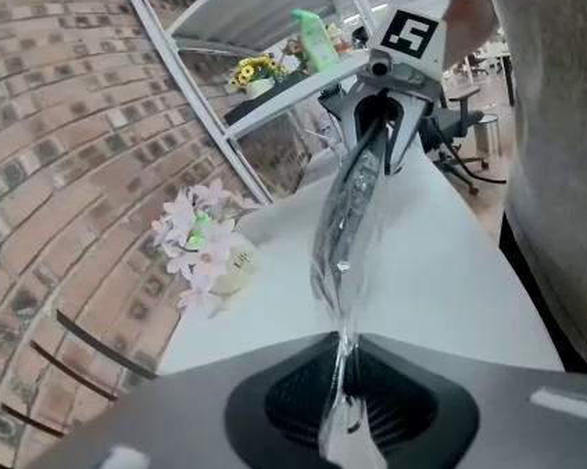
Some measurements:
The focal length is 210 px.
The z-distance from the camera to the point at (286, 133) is 130 centimeters.
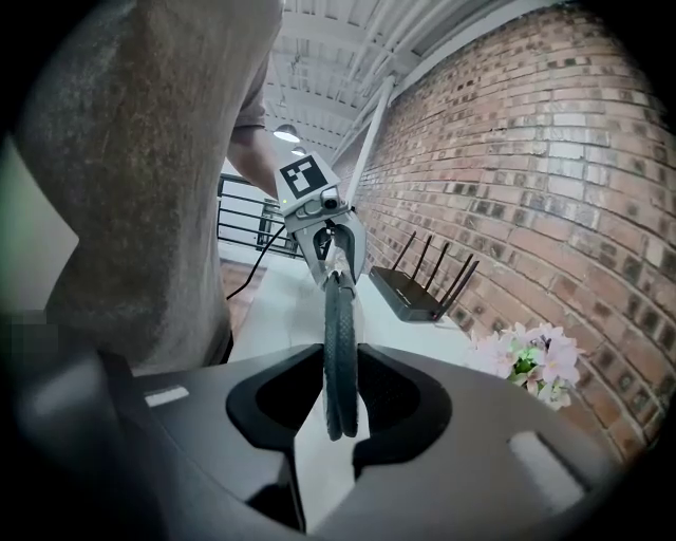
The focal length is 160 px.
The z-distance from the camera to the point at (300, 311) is 32 centimeters.
